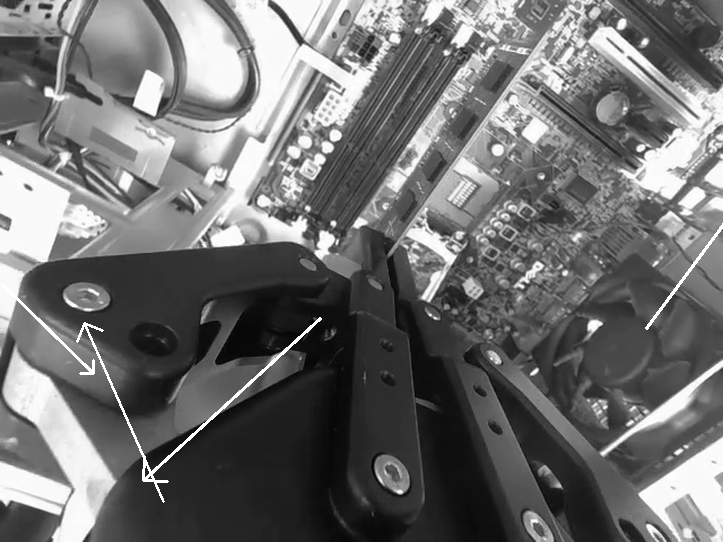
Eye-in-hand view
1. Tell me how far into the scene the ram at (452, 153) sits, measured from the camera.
Roughly 0.143 metres from the viewpoint.
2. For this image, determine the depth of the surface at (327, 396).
It's 0.081 metres away.
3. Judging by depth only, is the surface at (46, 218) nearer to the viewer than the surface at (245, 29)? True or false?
True
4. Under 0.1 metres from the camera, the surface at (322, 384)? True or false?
True
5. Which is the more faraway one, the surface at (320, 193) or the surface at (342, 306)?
That's the surface at (320, 193).
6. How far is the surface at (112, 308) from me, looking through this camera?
It's about 0.069 metres away.
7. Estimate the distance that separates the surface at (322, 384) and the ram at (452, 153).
Estimated: 0.092 metres.
